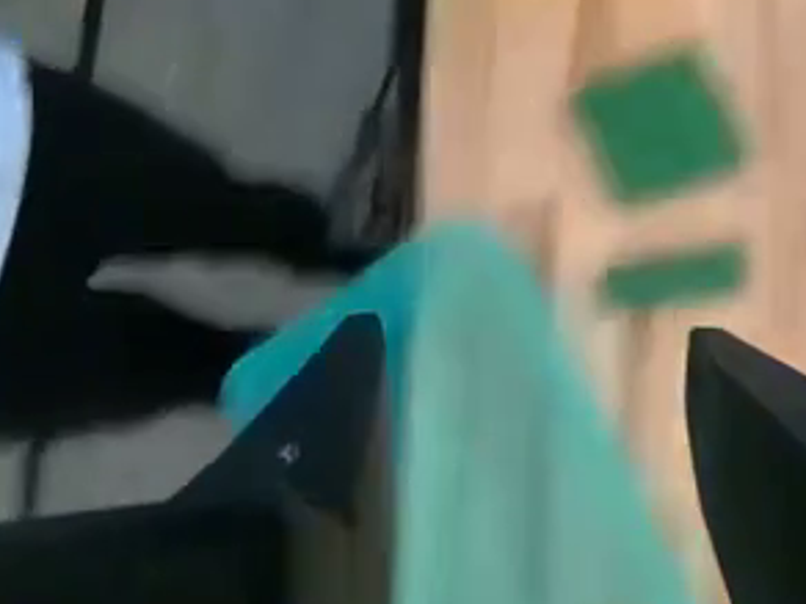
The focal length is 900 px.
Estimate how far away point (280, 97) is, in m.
1.832
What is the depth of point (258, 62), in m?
1.885
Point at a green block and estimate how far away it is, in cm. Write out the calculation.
Location: (652, 114)
Endpoints: (593, 153), (721, 102)
Apparent size = √((721 - 593)² + (153 - 102)²) = 138 px
Actual size ≈ 7.7 cm
Distance = focal length × actual size / apparent size = 900 × 7.7 / 138 = 50.2 cm
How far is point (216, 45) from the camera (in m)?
1.957
